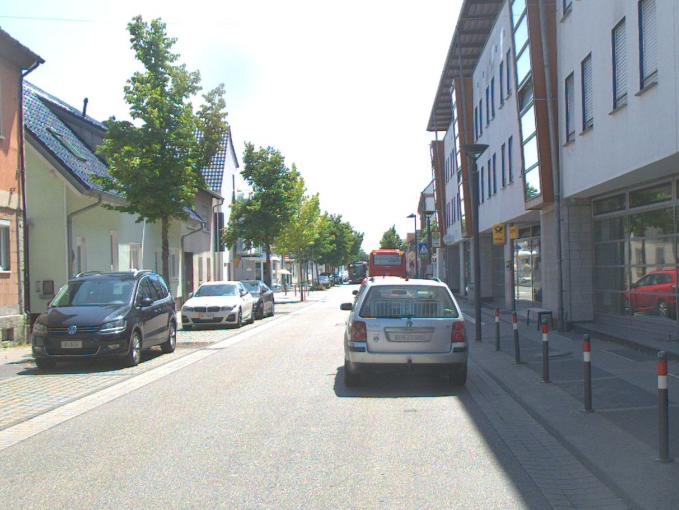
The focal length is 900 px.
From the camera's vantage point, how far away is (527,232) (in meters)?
36.5

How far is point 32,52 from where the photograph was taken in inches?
934

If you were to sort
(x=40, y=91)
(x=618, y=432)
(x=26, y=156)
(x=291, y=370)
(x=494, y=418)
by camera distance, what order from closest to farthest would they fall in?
(x=618, y=432) < (x=494, y=418) < (x=291, y=370) < (x=26, y=156) < (x=40, y=91)

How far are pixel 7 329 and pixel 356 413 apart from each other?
1500 centimetres

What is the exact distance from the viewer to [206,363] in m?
16.9

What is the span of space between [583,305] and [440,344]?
10525 mm

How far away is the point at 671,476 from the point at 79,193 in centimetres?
2246

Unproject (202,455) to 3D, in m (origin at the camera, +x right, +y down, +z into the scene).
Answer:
(-1.19, 1.67, 7.99)

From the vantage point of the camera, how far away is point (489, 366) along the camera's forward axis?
14.8 m

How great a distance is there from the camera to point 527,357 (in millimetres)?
15200

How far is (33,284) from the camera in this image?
27018 millimetres

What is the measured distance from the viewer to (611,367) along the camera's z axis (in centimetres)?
1319

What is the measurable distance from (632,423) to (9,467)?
578 cm

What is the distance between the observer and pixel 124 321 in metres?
16.7

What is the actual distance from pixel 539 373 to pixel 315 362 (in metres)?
4.32

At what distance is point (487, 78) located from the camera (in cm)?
3568

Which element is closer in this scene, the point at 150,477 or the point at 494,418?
the point at 150,477

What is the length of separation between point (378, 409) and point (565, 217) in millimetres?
12332

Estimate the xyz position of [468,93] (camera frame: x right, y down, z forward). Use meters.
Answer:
(5.95, -7.10, 41.50)

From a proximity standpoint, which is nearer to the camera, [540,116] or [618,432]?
[618,432]

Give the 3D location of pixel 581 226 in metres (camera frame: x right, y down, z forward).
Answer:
(5.74, -0.64, 21.15)

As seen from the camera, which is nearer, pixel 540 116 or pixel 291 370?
pixel 291 370

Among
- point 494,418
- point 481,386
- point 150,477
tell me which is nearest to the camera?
point 150,477
